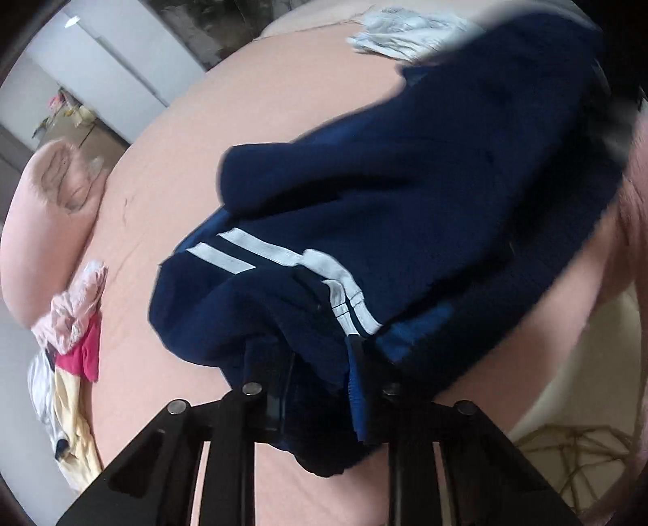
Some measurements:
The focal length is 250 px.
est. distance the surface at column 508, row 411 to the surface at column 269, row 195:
0.20 m
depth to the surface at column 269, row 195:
0.15 m
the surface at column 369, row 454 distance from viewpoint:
0.11 m
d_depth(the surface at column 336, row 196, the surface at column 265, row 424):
0.08 m
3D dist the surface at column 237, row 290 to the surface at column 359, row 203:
0.08 m
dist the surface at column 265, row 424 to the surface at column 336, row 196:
0.13 m
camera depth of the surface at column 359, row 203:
0.14 m
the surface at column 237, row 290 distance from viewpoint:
0.12 m
